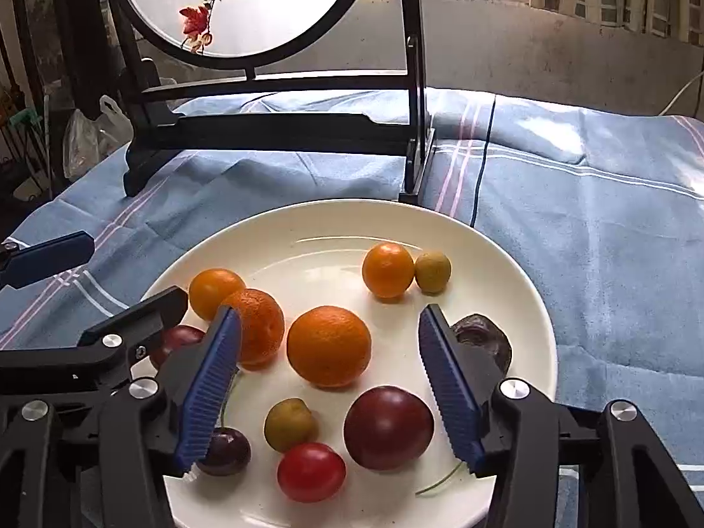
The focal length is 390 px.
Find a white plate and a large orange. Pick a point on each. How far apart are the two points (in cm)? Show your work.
White plate: pixel (310, 245), depth ~ 29.9 cm
Large orange: pixel (329, 345), depth ~ 18.5 cm
Difference across the image ~ 4.3 cm
Depth difference = 29.9 - 18.5 = 11.4 cm
Total distance = sqrt(difference across the image**2 + depth difference**2) = sqrt(4.3**2 + 11.4**2) = 12.2 cm
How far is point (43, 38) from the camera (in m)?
1.22
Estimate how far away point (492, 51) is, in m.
0.88
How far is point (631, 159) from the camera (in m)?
0.35
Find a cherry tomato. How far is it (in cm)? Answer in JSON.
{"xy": [311, 471], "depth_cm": 14.3}
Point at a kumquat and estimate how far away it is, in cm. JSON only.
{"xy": [388, 270], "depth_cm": 24.1}
